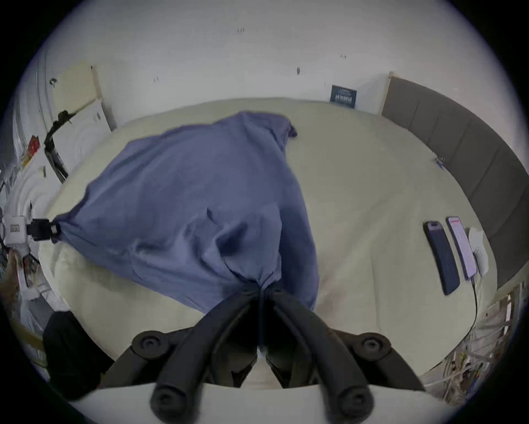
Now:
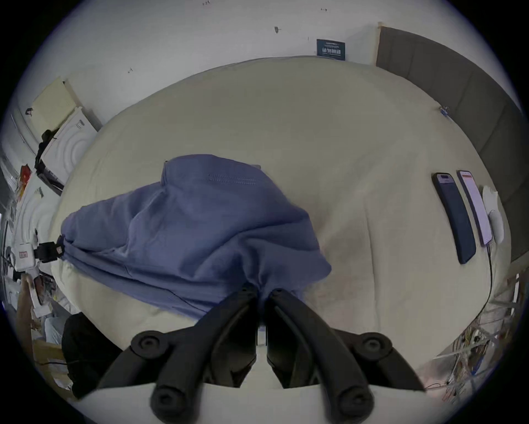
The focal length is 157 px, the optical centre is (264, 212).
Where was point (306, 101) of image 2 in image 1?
[325, 153]
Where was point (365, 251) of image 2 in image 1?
[369, 284]
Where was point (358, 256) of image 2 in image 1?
[364, 288]
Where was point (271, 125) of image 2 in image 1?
[297, 174]
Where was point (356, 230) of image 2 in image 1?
[363, 269]
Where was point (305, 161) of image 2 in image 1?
[326, 211]
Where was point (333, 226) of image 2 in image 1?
[346, 265]
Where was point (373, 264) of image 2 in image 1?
[375, 294]
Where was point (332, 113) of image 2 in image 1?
[346, 168]
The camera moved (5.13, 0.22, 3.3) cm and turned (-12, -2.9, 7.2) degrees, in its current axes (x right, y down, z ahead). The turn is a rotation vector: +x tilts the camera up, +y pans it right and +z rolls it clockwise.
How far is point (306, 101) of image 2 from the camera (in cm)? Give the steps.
In image 1: (325, 153)
Lens distortion: too large to triangulate
Estimated depth ≈ 25.0 cm
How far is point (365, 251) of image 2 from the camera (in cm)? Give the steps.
In image 1: (369, 284)
Lens distortion: too large to triangulate
Estimated depth ≈ 12.9 cm
